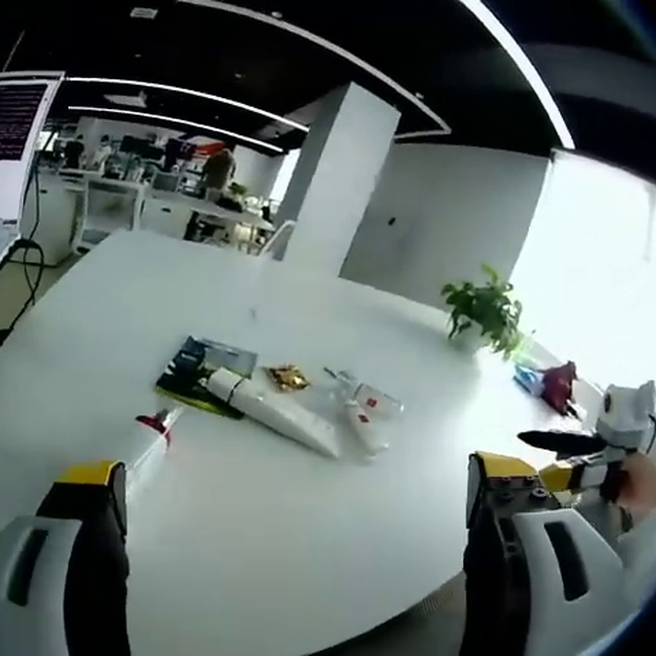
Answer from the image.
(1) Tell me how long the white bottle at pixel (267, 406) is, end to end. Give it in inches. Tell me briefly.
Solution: Somewhere around 7.1 inches.
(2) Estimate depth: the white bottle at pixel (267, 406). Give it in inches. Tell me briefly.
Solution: Roughly 13.4 inches.
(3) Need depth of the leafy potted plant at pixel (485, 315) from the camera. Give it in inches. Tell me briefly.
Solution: 35.8 inches, roughly.
